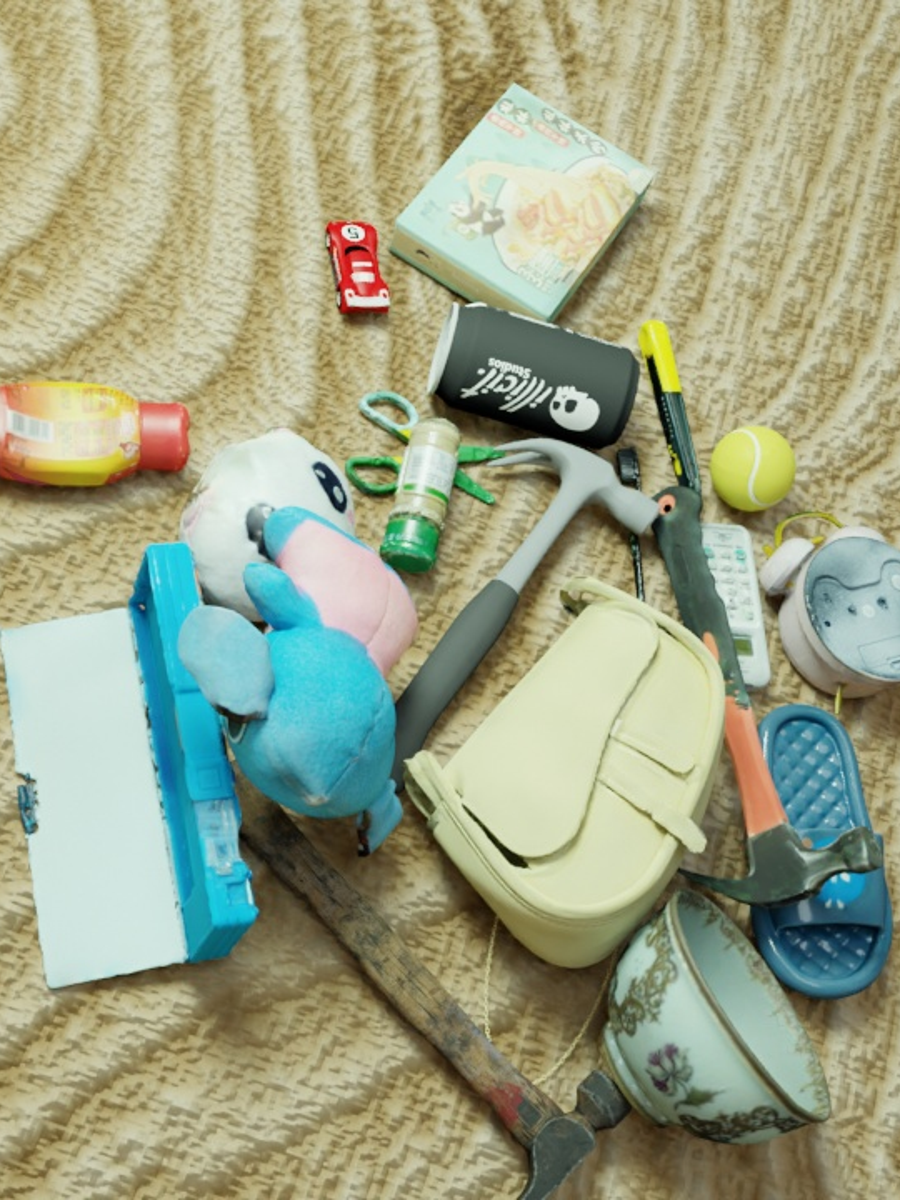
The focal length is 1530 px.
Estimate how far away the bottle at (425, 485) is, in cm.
109.2
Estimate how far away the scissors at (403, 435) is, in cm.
113.7
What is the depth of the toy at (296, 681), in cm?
92.9
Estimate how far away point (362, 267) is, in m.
1.17
